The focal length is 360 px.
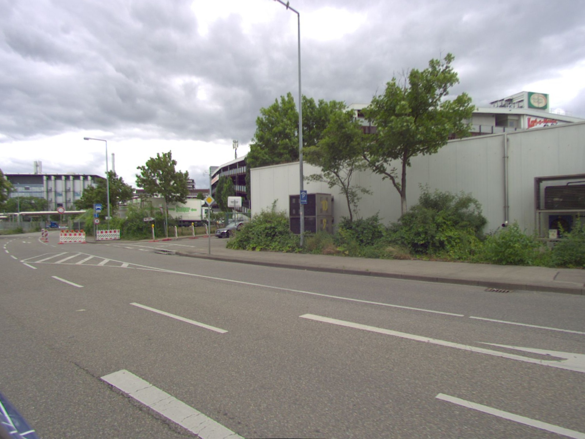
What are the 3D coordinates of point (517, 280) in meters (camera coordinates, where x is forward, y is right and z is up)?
(8.84, 5.41, -1.41)

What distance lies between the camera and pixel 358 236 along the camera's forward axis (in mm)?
15746

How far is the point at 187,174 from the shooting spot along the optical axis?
40.2 meters

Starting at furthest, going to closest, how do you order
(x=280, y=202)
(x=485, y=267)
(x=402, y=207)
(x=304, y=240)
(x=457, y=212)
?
(x=280, y=202), (x=304, y=240), (x=402, y=207), (x=457, y=212), (x=485, y=267)

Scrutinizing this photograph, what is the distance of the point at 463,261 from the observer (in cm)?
1192

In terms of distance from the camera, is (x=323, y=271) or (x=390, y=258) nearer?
(x=323, y=271)

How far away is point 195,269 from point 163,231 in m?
27.4

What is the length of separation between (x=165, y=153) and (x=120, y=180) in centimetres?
1218

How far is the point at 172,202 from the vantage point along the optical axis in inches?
1679

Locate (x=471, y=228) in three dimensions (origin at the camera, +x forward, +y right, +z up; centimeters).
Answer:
(1359, 660, -32)

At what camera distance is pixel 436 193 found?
15.8m

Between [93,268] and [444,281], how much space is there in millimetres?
11423

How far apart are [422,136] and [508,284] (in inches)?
219

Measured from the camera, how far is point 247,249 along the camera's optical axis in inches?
752

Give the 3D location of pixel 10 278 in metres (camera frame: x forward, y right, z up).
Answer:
(10.47, -8.20, -1.66)

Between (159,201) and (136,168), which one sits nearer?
(136,168)

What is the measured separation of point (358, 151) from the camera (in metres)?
14.3

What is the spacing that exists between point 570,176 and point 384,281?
27.1ft

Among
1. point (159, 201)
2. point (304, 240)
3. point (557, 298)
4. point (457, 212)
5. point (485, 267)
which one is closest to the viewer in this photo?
point (557, 298)

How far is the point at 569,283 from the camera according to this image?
319 inches

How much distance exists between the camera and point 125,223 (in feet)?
122

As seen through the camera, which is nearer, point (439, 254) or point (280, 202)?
point (439, 254)

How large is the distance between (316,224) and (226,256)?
4580 millimetres
